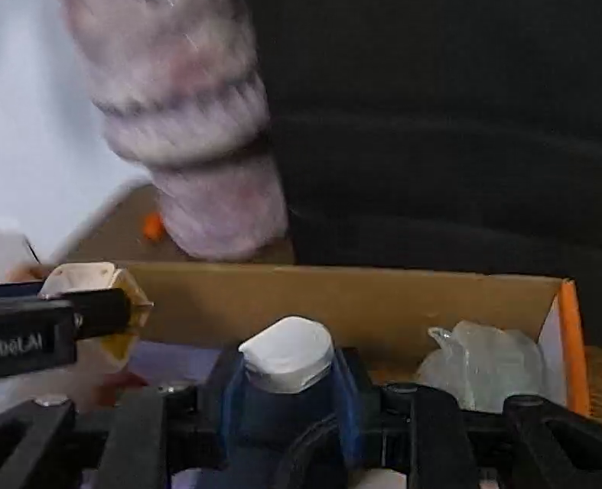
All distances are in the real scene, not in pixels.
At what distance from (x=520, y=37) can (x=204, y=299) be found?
212 millimetres

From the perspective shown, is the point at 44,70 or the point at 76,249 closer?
the point at 76,249

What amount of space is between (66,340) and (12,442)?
0.09 m

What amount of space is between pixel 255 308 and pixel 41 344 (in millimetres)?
157

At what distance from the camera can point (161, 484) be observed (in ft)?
0.22

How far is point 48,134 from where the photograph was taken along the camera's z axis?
2.007ft

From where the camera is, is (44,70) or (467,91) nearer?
(467,91)

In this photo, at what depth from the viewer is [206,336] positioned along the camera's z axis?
33.3cm

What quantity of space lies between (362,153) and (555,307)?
12.8cm

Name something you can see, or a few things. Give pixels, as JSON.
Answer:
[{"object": "crumpled clear wrapper", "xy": [486, 357]}]

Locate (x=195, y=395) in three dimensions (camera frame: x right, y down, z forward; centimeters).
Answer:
(-1.9, 2.8, 10.0)

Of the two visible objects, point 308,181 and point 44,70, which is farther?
point 44,70

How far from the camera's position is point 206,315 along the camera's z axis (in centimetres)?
32.1

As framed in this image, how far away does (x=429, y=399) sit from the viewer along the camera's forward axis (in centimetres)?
9.4

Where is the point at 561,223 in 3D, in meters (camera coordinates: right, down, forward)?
(0.131, -0.010, 0.266)

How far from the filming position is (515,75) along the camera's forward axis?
9.21 inches

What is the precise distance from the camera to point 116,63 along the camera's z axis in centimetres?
30.8

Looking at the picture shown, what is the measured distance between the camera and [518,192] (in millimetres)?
269
